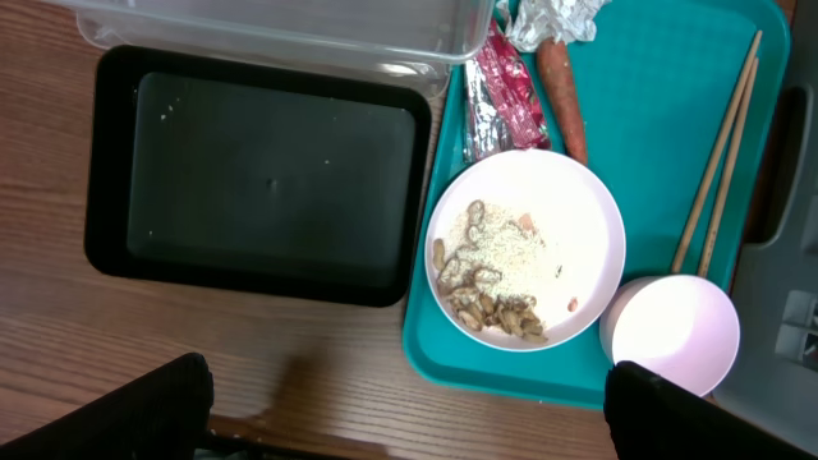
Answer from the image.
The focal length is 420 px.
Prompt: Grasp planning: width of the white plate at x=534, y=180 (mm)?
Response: 186 mm

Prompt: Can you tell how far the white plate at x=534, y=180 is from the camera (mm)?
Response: 382 mm

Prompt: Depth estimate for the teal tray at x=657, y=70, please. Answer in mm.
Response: 389 mm

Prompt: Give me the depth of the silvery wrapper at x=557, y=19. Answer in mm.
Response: 349 mm

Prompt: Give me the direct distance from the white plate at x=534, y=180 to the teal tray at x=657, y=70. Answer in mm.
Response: 159 mm

